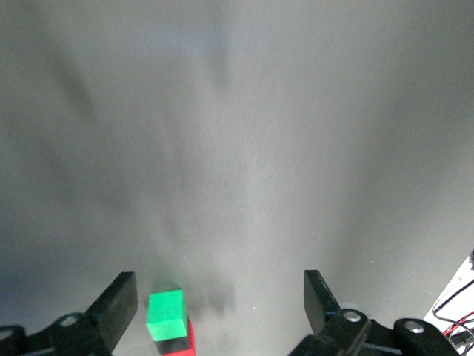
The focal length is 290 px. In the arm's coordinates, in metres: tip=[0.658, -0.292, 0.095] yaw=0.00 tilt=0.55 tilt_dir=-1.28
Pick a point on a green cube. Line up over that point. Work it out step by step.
Green cube: at (164, 312)
Going straight down, the gripper lands at: (206, 192)
Gap right in the image: about -0.055 m
Gap up in the image: about -0.124 m
Image right, in the arm's axes = (cos(yaw), sin(yaw)) = (cos(0.00), sin(0.00)) = (1.000, 0.000)
Image up, in the arm's axes = (-sin(yaw), cos(yaw)) = (0.000, 1.000)
Move = gap right * image right + gap up * image up = -0.055 * (1.000, 0.000) + (-0.124) * (0.000, 1.000) = (-0.055, -0.124) m
Target = tip + move = (0.658, -0.292) + (-0.055, -0.124) = (0.603, -0.416) m
Length of the move = sqrt((-0.055)^2 + (-0.124)^2) = 0.136 m
Lined up already (within 0.02 m)? 0.136 >= 0.02, so no
